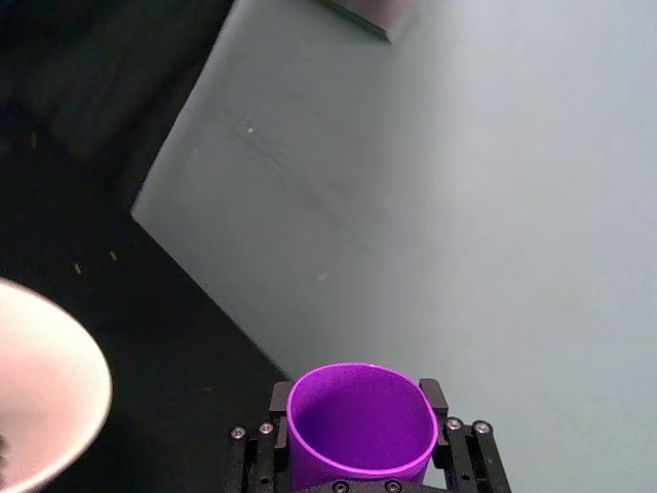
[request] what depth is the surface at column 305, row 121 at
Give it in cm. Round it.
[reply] 82
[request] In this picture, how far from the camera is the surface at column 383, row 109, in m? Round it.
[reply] 0.77
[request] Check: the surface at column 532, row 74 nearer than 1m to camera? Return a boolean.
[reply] true
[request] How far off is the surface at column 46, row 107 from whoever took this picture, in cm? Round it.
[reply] 78
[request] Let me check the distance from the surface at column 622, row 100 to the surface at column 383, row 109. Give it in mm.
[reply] 387
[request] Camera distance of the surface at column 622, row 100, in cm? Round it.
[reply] 64
